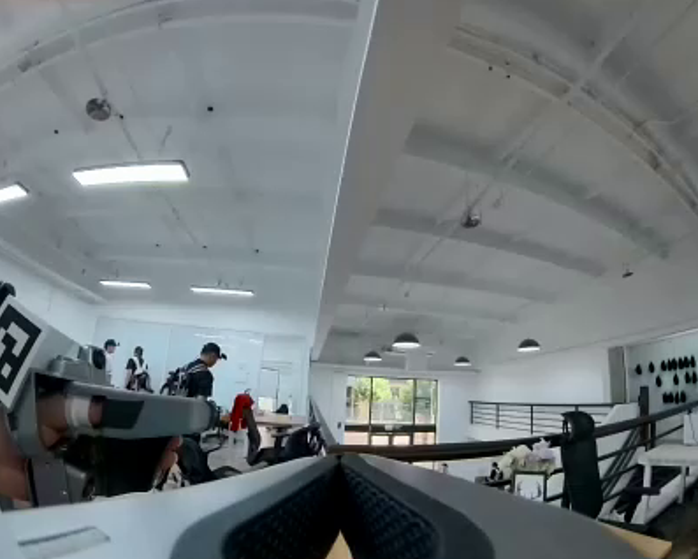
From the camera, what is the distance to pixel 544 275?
16.259 ft

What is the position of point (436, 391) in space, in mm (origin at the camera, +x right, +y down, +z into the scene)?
(2410, 2961, 6532)

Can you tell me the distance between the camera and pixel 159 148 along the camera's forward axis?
2698 mm

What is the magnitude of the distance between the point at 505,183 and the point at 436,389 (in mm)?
5560

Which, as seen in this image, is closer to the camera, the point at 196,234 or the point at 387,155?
the point at 387,155

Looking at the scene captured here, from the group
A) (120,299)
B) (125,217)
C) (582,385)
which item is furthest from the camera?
(120,299)

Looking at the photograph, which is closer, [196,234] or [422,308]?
[196,234]

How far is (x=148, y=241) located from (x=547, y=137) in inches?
253.50

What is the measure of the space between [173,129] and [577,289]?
25.475 feet

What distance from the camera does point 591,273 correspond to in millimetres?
4413

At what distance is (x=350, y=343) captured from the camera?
21.887 feet

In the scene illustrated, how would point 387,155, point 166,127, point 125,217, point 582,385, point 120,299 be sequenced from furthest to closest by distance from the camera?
point 120,299
point 582,385
point 125,217
point 166,127
point 387,155

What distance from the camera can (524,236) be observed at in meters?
4.026

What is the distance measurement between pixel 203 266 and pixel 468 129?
5370mm

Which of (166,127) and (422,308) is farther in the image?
(422,308)

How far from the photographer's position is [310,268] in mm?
5537

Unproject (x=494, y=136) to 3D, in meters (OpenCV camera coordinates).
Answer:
(1.466, -1.509, 2.444)

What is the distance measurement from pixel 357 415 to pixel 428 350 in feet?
8.543

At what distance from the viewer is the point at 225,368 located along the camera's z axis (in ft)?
16.924

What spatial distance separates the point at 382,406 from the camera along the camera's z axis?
19.942 ft

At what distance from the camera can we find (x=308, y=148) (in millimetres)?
2926

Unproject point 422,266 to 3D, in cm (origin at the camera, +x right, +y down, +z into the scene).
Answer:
(147.3, -28.5, 525.8)

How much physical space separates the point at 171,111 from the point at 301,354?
4.915m
